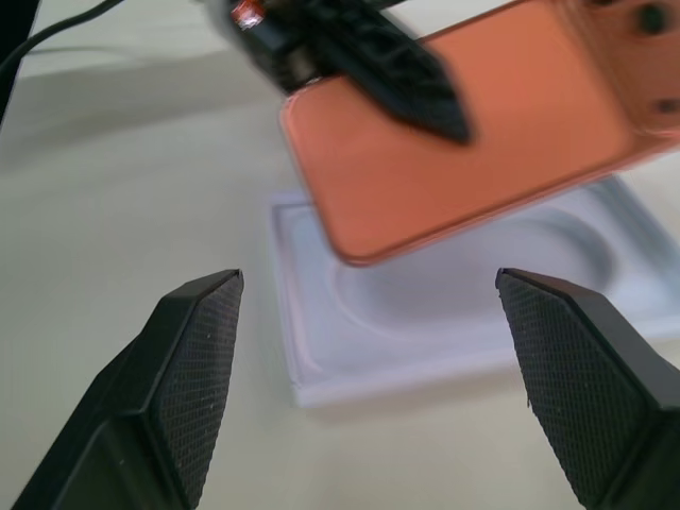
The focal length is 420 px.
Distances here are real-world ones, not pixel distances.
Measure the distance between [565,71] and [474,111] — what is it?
0.036 meters

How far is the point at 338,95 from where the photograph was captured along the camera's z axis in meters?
0.162

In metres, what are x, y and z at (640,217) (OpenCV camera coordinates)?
(0.167, -0.021, 0.226)

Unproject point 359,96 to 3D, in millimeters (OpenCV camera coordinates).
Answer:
(10, -61, 161)

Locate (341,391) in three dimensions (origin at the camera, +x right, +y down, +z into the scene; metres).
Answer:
(0.003, 0.054, 0.165)

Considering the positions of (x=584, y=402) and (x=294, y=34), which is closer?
(x=584, y=402)

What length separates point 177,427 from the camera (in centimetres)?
6.3

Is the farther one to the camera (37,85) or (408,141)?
(37,85)

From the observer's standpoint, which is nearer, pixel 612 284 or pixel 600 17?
pixel 600 17

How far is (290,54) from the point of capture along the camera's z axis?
0.558ft

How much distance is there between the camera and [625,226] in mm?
225

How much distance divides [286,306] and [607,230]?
176 mm

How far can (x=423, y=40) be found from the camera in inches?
6.26

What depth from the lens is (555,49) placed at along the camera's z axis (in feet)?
0.496

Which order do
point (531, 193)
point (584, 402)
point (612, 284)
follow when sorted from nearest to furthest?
point (584, 402)
point (531, 193)
point (612, 284)

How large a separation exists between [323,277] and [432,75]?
0.322 ft

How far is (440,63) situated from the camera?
15.2 centimetres

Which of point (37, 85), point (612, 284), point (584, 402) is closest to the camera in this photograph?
point (584, 402)

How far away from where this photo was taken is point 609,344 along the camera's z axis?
64 millimetres

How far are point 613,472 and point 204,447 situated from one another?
0.215 ft

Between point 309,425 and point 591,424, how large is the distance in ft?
0.355

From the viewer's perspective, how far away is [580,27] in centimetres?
15.1

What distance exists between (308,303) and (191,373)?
0.402 feet
